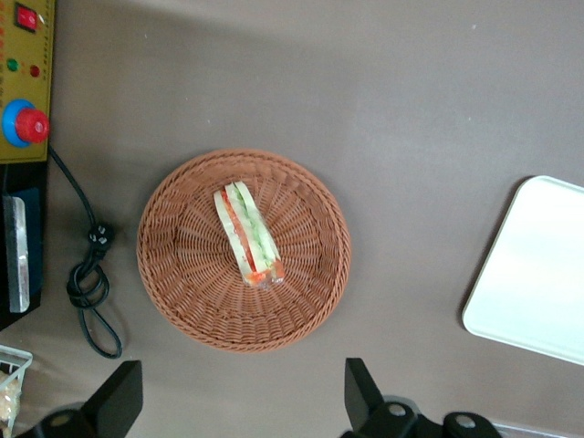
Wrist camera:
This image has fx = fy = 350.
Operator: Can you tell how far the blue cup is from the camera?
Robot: Not visible
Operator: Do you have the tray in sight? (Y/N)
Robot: Y
